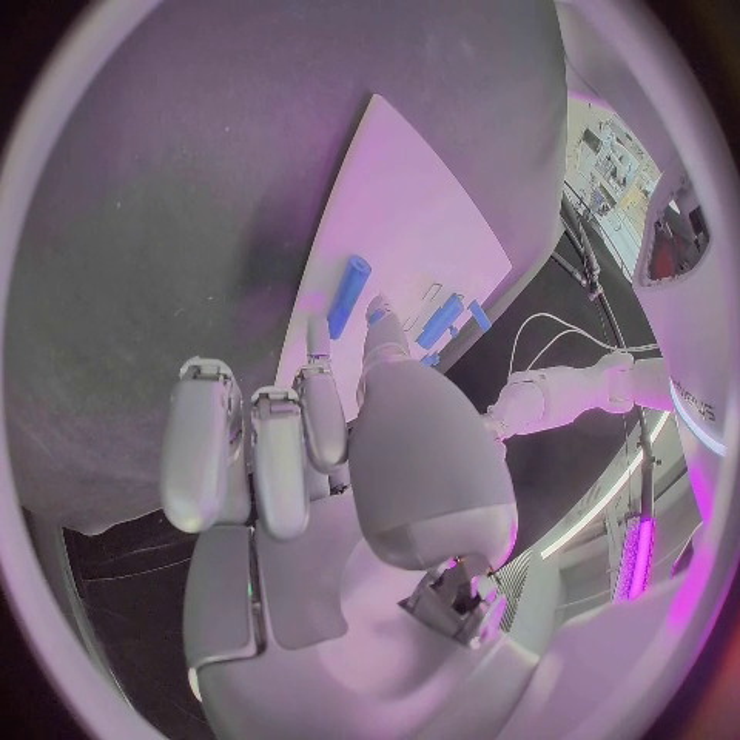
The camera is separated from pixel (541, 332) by 23.4 inches.
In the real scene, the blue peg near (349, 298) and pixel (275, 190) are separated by 2.6 inches, point to point.
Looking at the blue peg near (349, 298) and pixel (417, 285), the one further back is pixel (417, 285).
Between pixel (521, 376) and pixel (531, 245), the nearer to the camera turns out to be pixel (531, 245).
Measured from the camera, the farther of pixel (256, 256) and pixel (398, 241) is pixel (398, 241).
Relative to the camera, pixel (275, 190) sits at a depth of 2.8 inches.
